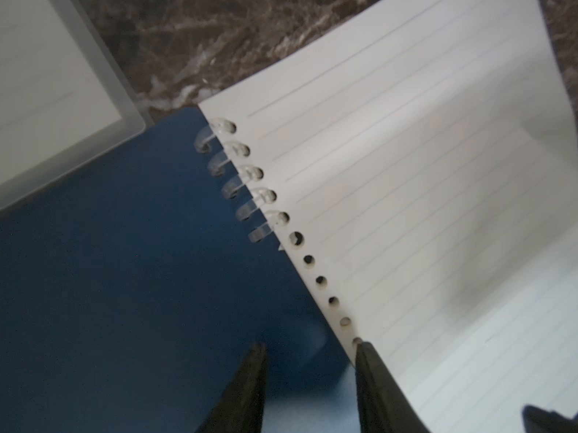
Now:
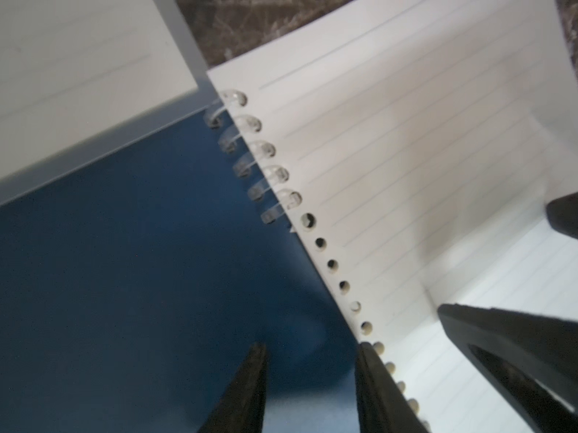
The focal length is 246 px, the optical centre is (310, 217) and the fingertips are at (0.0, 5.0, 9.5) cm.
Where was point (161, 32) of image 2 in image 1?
[82, 68]
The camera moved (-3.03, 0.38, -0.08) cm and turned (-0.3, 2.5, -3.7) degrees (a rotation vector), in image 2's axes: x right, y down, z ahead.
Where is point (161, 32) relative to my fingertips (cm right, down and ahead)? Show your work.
Match in image 1: (82, 68)
Lens distortion: small
With the camera's turn undone = (82, 68) rotated by (0.3, -2.5, 3.7) degrees = (71, 44)
Disparity in x = 71 - 161 = -90 px
Pixels from centre = 71 - 310 = -239 px
Depth = (focal length × move right - pixels from centre × move ahead) / disparity = (246 × (-3.03) - (-239) × (-0.08)) / (-90) = (-745.38 - 19.12) / (-90) = -764.5 / (-90) = 8.5 cm
Right of the camera ≈ -5.1 cm
Down from the camera ≈ -6.0 cm
From the fingertips = (right, down, depth) - fingertips = (-5.1, -6.0, 8.5) - (0.0, 5.0, 9.5) = (-5.1, -11.0, -1.0) cm
Is that point where the fingertips would close? no
